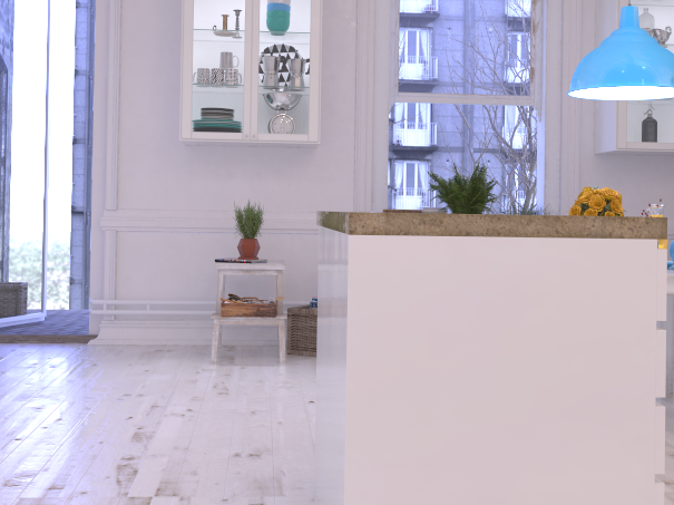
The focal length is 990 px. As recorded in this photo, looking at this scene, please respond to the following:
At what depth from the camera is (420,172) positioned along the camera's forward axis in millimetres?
9628

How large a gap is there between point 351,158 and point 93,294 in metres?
1.82

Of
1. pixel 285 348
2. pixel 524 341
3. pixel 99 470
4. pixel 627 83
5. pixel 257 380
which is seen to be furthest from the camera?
pixel 285 348

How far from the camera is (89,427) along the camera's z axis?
3.83 meters

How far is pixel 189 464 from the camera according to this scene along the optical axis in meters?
3.31

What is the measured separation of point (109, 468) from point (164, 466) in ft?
0.57

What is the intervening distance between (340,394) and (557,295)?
0.50 meters

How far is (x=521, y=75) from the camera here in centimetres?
643

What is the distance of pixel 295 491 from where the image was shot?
302 cm

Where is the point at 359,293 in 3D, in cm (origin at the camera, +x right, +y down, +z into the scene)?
(4, 8, 197)

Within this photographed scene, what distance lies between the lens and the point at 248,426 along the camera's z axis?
389 cm

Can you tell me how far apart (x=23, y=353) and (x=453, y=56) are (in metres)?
3.23

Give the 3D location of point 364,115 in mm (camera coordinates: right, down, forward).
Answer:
(177, -868, 6214)

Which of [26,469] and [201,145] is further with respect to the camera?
[201,145]

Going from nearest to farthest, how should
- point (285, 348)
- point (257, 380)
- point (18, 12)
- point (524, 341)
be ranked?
point (524, 341) < point (257, 380) < point (285, 348) < point (18, 12)

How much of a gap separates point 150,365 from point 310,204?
150cm

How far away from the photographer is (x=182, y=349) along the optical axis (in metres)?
5.94

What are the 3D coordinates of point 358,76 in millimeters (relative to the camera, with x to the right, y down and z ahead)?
(134, -1113, 6192)

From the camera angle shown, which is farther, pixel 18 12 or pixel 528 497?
pixel 18 12

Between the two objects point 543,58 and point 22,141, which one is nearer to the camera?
point 543,58

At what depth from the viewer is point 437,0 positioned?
20.9 ft

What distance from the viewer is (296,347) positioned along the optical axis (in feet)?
19.0

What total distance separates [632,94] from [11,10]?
4190 millimetres
